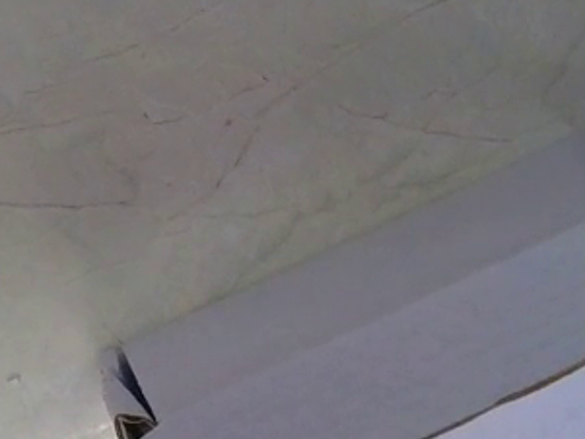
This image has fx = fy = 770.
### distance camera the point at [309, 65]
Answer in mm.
235 mm

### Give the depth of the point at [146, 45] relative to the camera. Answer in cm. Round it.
22 cm

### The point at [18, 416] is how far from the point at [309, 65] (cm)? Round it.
14 cm

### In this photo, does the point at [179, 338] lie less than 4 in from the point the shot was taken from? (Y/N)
N

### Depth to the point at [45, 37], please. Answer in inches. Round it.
8 in

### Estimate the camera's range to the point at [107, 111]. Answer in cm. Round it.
22 cm

